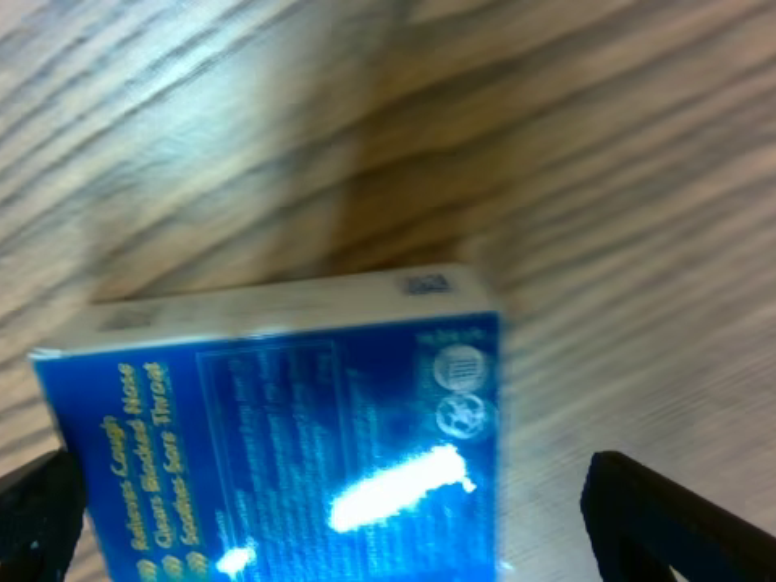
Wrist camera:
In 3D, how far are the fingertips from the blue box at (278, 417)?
16 millimetres
